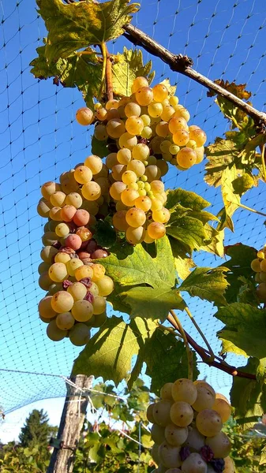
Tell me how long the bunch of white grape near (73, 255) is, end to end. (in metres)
0.125 metres.

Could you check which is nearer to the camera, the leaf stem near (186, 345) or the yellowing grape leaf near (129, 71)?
The leaf stem.

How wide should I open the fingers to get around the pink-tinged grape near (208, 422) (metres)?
0.017 metres.

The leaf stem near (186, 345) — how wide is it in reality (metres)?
0.003 metres.

